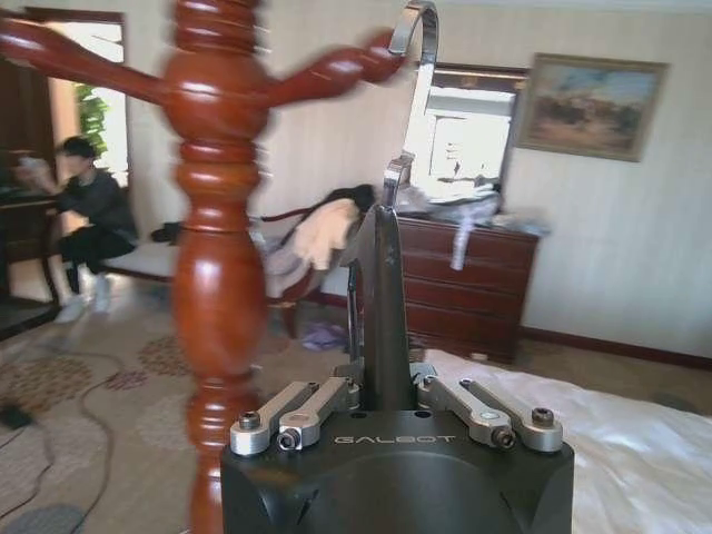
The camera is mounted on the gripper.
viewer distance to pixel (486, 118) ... 305.2 cm
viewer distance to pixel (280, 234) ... 351.0 cm
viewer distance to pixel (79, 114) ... 388.3 cm
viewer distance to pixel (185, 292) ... 34.2 cm
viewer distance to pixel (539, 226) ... 277.1 cm
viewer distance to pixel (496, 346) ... 300.8 cm
